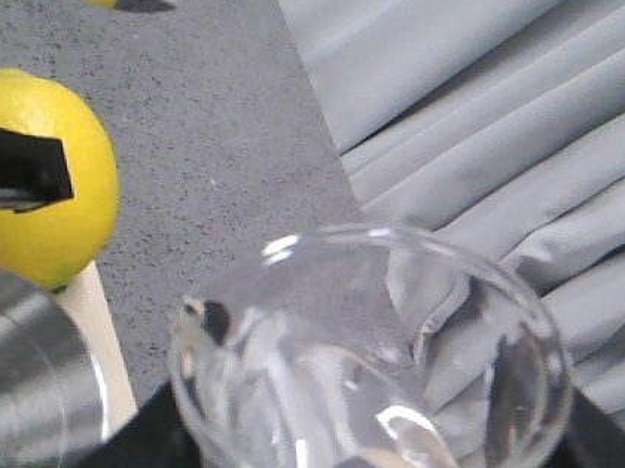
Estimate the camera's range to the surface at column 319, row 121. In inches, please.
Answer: 26.2 inches
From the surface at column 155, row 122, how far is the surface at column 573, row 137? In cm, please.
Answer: 31.8 centimeters
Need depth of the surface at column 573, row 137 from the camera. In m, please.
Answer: 0.559 meters
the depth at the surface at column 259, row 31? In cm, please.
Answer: 65.1 centimeters
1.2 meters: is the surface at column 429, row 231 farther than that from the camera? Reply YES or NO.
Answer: NO
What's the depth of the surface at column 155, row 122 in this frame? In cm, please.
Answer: 47.3 centimeters
